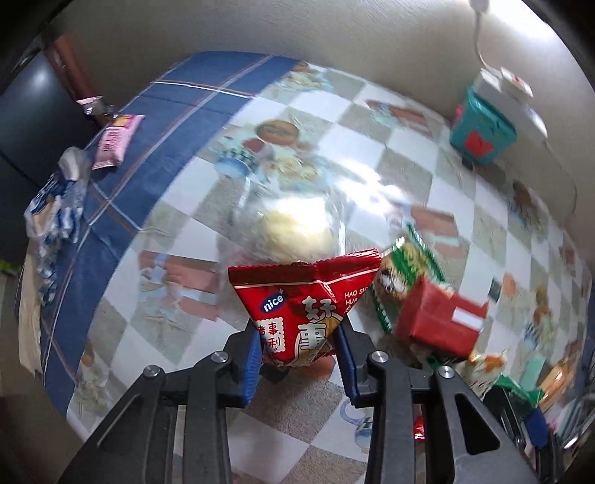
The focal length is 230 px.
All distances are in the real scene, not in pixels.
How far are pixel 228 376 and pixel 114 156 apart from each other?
0.307 metres

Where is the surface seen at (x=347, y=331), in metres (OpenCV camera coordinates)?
(0.023, 0.034, 0.096)

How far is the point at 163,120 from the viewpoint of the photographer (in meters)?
0.247

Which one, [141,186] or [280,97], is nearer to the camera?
[141,186]

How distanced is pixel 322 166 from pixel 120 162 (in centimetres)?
25.9

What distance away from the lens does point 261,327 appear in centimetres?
9.9

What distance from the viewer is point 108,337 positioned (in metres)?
0.163

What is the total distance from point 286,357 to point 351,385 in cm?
4.1

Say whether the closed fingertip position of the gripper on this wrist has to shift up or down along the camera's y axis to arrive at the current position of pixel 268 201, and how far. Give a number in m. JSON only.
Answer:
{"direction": "up", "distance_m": 0.073}

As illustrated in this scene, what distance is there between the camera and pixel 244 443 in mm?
142

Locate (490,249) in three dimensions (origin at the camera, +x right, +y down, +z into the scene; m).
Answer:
(0.225, -0.007, 0.194)

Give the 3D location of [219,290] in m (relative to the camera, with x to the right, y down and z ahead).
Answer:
(-0.064, 0.029, 0.181)

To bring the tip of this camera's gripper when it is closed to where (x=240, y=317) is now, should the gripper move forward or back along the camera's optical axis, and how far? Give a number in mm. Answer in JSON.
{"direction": "forward", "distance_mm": 45}

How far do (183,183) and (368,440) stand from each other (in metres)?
0.305

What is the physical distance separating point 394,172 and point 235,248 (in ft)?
0.590

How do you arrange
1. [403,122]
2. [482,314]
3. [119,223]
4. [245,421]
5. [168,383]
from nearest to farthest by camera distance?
[168,383]
[482,314]
[245,421]
[119,223]
[403,122]

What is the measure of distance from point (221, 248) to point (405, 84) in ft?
1.153

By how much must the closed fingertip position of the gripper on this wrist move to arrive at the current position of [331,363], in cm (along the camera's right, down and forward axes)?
(2.8, 5.0, 3.5)

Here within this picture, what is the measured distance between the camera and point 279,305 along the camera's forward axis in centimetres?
9.9

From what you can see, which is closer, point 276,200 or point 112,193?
point 276,200

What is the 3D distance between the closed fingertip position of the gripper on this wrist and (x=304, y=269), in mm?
42

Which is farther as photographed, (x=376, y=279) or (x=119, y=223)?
(x=119, y=223)

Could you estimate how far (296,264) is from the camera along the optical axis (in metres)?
0.101

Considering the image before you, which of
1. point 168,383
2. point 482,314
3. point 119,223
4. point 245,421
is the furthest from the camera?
point 119,223

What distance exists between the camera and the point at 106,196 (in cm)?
21.0

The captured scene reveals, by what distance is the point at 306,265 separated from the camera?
0.101 meters

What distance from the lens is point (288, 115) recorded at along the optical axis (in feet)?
0.788
